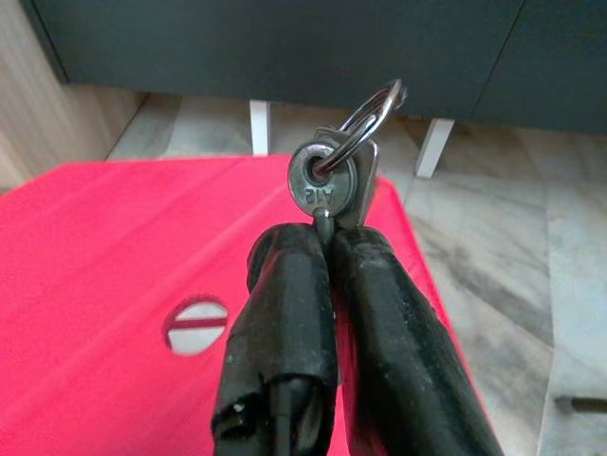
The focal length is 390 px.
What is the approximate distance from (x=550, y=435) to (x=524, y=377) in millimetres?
87

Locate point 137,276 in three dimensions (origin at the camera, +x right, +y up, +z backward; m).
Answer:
(-0.085, -0.029, -0.203)

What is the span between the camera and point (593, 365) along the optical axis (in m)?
0.65

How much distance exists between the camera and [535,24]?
58.5 centimetres

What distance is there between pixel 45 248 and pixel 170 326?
0.09 meters

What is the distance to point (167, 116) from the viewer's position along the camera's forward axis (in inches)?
41.79

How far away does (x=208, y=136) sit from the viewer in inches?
39.88

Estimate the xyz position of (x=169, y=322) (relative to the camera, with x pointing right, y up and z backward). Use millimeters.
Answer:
(-65, -50, -192)

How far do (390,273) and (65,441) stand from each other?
16.1 cm

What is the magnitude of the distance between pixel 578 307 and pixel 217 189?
0.79 m

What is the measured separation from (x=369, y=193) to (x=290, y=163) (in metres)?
0.02

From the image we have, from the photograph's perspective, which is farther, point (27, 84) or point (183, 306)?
point (27, 84)

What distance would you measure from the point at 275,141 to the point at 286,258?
950 mm

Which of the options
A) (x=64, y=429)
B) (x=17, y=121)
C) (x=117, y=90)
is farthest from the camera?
(x=117, y=90)

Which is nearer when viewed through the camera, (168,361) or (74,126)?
(168,361)

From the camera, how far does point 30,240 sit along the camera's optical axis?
0.22 meters

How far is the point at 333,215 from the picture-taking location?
0.09 meters

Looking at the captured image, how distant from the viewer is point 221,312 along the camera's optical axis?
0.20m

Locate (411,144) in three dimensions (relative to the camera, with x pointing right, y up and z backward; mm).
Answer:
(304, 209, -1031)

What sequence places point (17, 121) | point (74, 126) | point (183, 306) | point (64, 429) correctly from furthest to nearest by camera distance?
point (74, 126), point (17, 121), point (183, 306), point (64, 429)

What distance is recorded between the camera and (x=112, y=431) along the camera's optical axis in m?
0.16

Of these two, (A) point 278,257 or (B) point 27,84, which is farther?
(B) point 27,84

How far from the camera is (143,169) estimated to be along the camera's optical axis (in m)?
0.26
